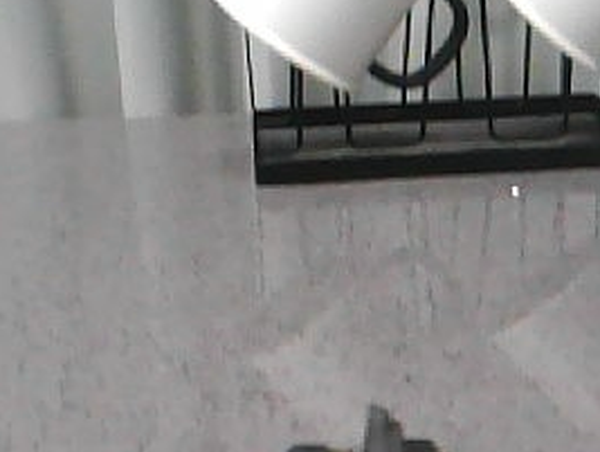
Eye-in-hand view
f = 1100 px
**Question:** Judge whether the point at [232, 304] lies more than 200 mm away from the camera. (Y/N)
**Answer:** Y.

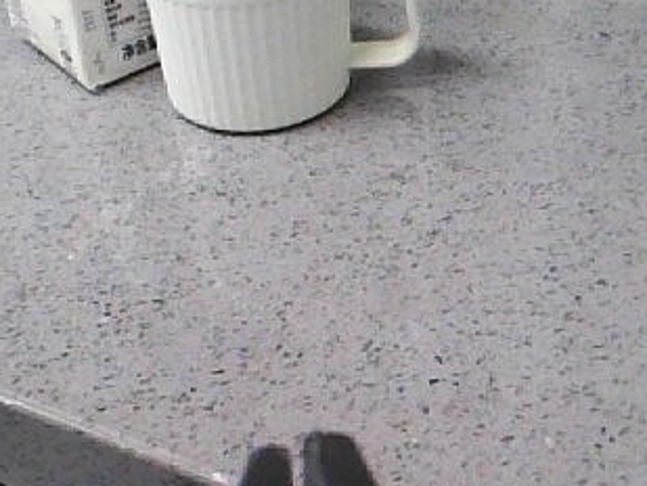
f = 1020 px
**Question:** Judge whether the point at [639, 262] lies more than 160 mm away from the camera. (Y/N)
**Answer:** Y.

